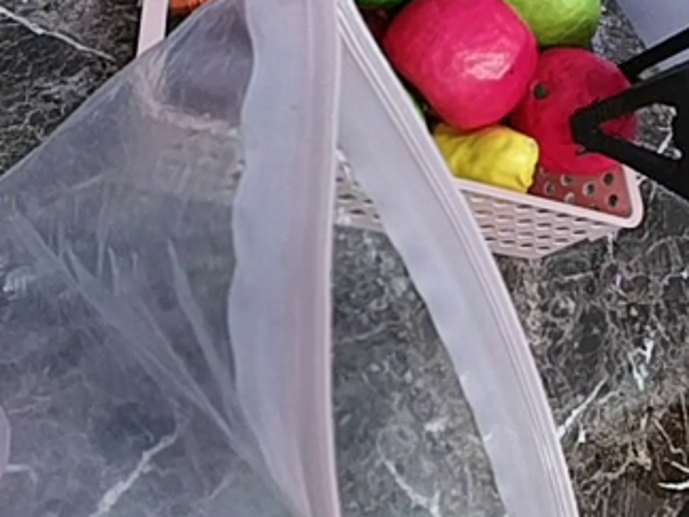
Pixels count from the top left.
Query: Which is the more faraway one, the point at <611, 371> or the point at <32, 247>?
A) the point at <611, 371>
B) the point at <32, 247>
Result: A
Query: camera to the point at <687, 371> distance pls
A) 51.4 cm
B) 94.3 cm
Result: A
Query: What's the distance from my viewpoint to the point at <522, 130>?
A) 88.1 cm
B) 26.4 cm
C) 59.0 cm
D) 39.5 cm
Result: D
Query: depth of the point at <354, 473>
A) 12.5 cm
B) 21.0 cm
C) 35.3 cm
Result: C
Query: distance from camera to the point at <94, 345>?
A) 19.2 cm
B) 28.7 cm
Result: B
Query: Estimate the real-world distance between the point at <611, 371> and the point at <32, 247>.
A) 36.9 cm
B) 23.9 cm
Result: A
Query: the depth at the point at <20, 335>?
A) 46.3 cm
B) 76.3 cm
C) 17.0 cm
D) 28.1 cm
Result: D
